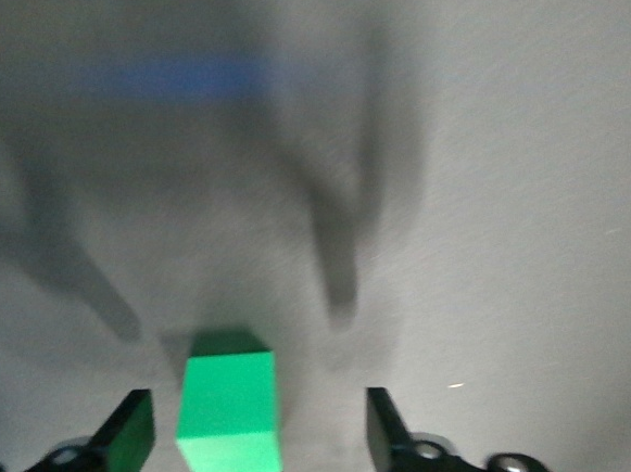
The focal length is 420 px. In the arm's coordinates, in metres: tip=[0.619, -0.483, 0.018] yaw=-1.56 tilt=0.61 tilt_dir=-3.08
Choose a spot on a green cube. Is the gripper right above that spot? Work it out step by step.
Green cube: at (229, 411)
Spot straight below the gripper: (260, 420)
Error right in the picture ≈ -0.009 m
Error up in the picture ≈ 0.021 m
Picture right, in the arm's axes = (cos(yaw), sin(yaw)) = (cos(-1.56), sin(-1.56)) = (0.011, -1.000)
Picture up, in the arm's axes = (-sin(yaw), cos(yaw)) = (1.000, 0.011)
Move = error right * picture right + error up * picture up = -0.009 * (0.011, -1.000) + 0.021 * (1.000, 0.011) = (0.021, 0.009) m
Goal = tip + move = (0.619, -0.483) + (0.021, 0.009) = (0.640, -0.474) m
Length of the move = sqrt(0.021^2 + 0.009^2) = 0.023 m
Lined up (within 0.02 m)? 0.023 >= 0.02, so no
